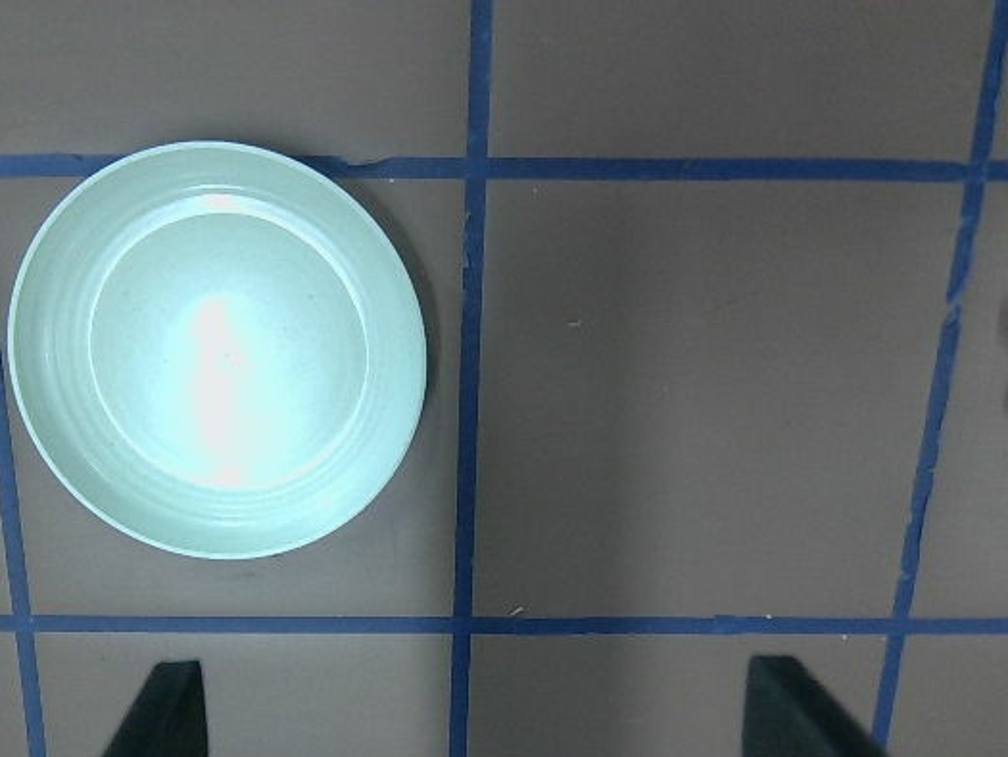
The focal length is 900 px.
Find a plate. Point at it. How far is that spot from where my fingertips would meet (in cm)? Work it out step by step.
Where the fingertips would meet: at (473, 676), depth ≈ 15.9 cm
Plate: at (221, 356), depth ≈ 44.4 cm
Ahead = object depth - fingertip depth = 44.4 - 15.9 = 28.5 cm
Right of the fingertips ≈ -10.4 cm
Down from the fingertips ≈ -8.9 cm
Distance = √(ahead² + right² + down²) = √(28.5² + (-10.4)² + (-8.9)²) = 31.6 cm
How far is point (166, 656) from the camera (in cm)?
49.6
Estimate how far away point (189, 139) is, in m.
0.421
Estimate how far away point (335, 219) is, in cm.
41.5
